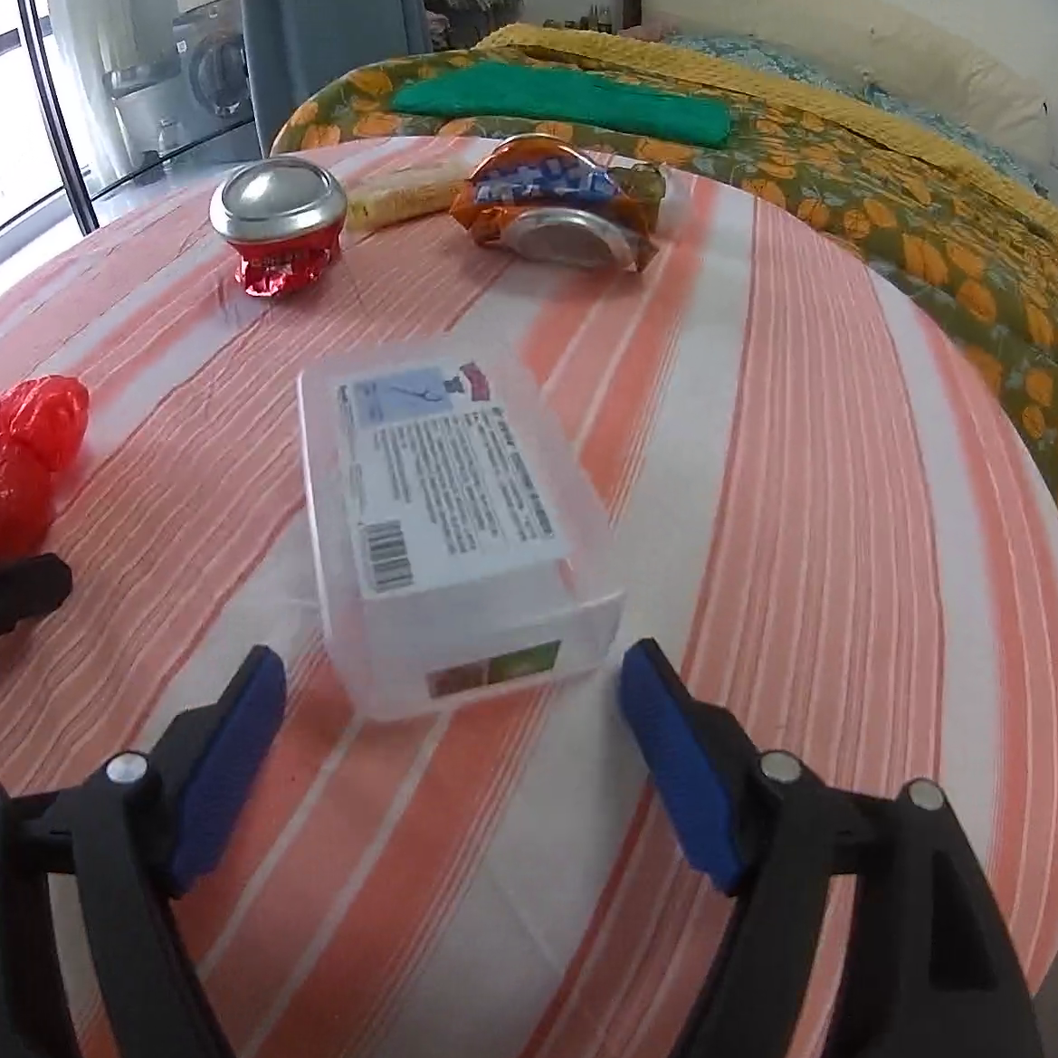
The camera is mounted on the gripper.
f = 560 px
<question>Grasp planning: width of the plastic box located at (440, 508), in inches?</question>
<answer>2.3 inches</answer>
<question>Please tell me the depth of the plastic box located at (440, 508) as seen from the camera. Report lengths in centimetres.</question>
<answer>10.9 centimetres</answer>
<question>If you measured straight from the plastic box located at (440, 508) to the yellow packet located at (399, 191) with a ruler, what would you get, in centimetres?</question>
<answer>22.7 centimetres</answer>
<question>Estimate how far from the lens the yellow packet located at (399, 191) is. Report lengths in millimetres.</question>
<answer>257 millimetres</answer>
